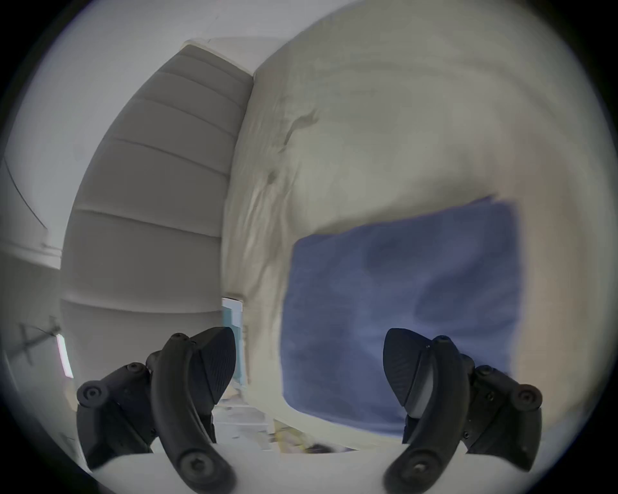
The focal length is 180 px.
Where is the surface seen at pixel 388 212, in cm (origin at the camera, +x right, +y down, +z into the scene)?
(7.7, -3.4, 16.7)

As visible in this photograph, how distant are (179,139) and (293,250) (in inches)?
15.76

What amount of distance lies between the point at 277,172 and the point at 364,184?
0.507 feet

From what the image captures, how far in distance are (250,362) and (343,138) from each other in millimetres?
370

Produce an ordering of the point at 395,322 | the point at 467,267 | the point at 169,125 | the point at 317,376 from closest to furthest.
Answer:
the point at 467,267
the point at 395,322
the point at 317,376
the point at 169,125

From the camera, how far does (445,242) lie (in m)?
0.120

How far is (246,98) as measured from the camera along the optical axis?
1.646ft

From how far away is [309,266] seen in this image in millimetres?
200

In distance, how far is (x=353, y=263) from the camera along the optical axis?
16.8cm

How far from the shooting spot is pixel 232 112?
0.452 metres

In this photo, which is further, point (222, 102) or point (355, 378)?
point (222, 102)

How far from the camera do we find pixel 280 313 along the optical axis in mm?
232

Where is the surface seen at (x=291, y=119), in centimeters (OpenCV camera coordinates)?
(-3.2, -23.3, 27.9)

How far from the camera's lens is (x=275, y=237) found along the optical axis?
0.258 metres

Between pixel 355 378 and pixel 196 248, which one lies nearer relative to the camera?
pixel 355 378

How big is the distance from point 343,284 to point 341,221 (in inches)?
2.69

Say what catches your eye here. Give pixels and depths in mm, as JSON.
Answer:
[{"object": "folded shirt", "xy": [400, 300], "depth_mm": 142}]

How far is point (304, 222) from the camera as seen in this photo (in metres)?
0.229
